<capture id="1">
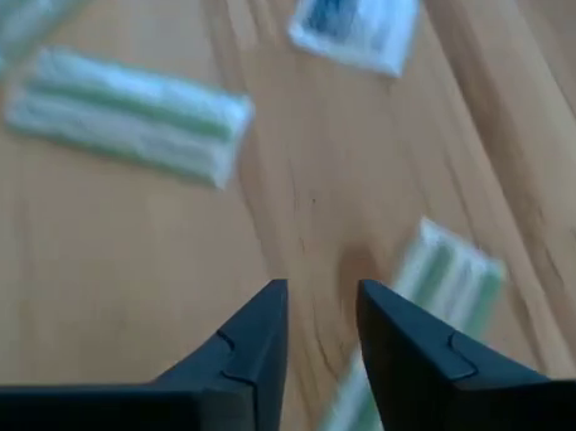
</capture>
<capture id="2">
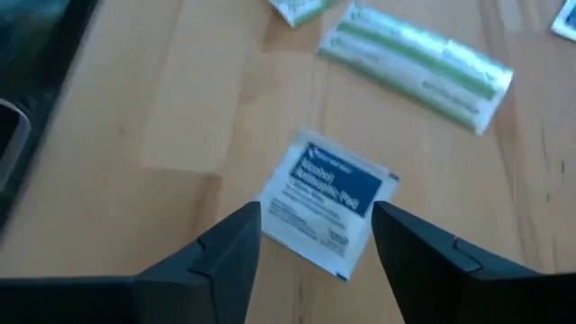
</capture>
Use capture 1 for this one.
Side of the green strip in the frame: left.
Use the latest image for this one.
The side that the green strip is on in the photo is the right.
